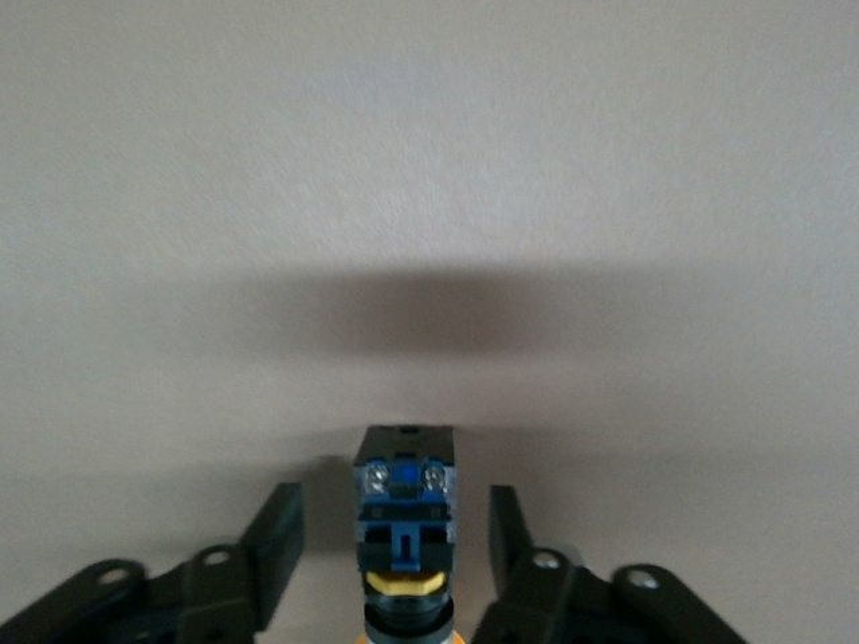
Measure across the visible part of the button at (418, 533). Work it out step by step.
Real size ≈ 2.8 cm
Edges: (356, 533), (455, 533)
Apparent size = 455 - 356 = 99 px
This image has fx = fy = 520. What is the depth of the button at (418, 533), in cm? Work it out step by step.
Depth = focal length * real size / apparent size = 520 * 2.8 / 99 = 14.7 cm
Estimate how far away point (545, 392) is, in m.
0.176
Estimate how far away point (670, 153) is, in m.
0.164
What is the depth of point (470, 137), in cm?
16.5
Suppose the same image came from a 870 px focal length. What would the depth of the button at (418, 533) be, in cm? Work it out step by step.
Depth = focal length * real size / apparent size = 870 * 2.8 / 99 = 24.6 cm
